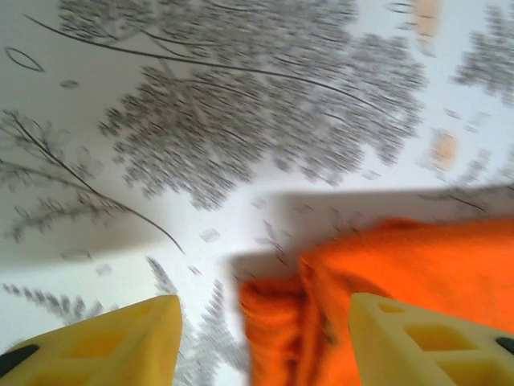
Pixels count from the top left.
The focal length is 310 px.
Input: What distance separates the orange cloth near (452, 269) from the camera? Use inches. A rough figure will do.
Output: 5 inches.
Input: Determine the left-right offset of the orange cloth from the fingertips. Use inches. A rough figure will do.
Output: Should be 3 inches right.
